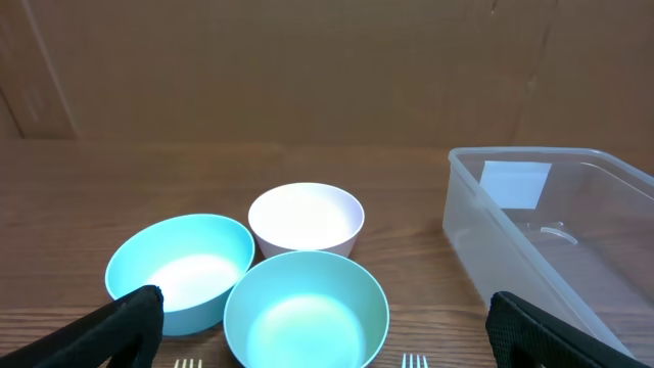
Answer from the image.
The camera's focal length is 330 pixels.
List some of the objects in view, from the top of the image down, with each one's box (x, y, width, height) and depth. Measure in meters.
- clear plastic bin: [443, 147, 211, 219], 0.404 m
- white bowl: [248, 183, 117, 75], 0.390 m
- light blue bowl: [105, 214, 149, 121], 0.335 m
- light blue bowl: [224, 250, 165, 118], 0.292 m

